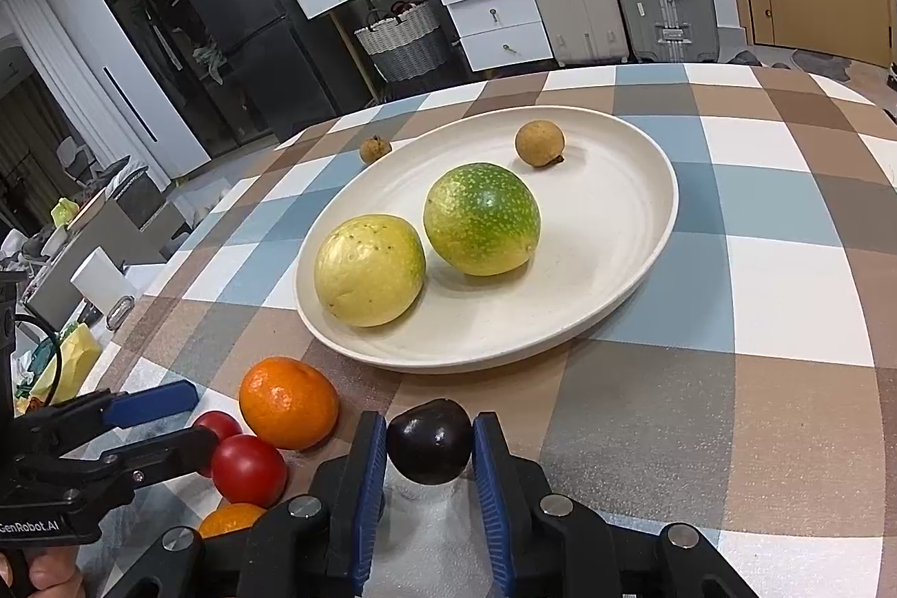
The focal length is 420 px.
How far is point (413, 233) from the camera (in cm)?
18.1
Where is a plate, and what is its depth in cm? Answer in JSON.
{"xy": [607, 203], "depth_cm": 19.2}
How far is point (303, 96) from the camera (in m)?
1.831
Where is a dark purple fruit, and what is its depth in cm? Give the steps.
Position in the image: (428, 437)
Edges: (416, 406), (446, 482)
Apparent span = sqrt((446 - 416)^2 + (482 - 406)^2) = 82 px
Real span: about 2.4 cm
Distance = focal length * real span / apparent span = 420 * 2.4 / 82 = 12.3 cm
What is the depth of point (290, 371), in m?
0.158
